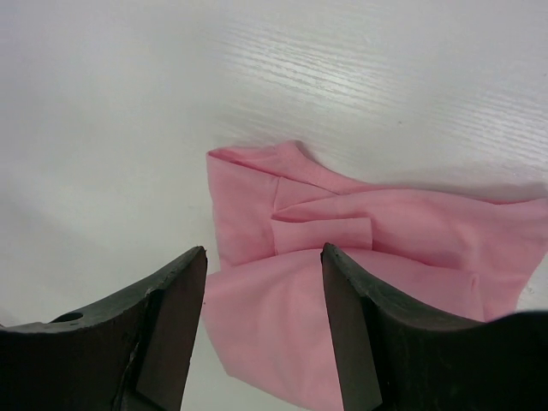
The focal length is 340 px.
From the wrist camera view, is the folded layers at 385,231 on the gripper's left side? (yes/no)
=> no
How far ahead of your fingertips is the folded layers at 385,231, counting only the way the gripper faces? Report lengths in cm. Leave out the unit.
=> 5
